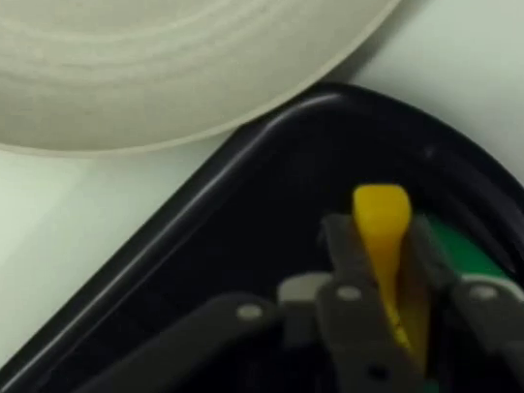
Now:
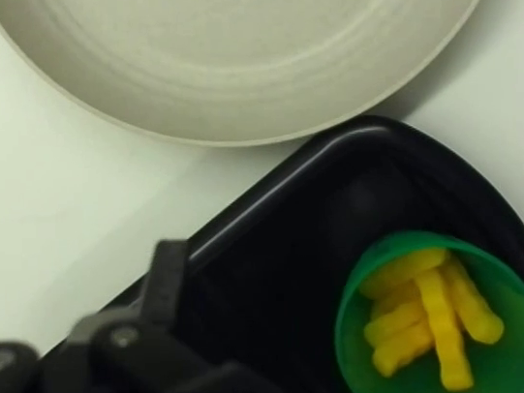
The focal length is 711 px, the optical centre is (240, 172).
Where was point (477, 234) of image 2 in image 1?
[462, 204]
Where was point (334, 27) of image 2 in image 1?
out of view
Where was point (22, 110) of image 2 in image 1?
out of view
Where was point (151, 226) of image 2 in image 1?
[63, 237]
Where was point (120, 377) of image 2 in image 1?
on the gripper
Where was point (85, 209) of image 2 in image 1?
out of view
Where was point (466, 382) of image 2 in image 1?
out of view
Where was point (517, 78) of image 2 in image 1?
out of view
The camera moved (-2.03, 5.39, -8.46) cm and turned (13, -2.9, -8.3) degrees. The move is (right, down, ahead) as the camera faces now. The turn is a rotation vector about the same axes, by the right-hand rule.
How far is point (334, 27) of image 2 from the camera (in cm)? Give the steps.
Match in image 1: out of view, so can't triangulate
Estimated depth ≈ 33.3 cm
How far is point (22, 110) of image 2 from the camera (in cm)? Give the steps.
Match in image 1: out of view, so can't triangulate
Estimated depth ≈ 36.4 cm
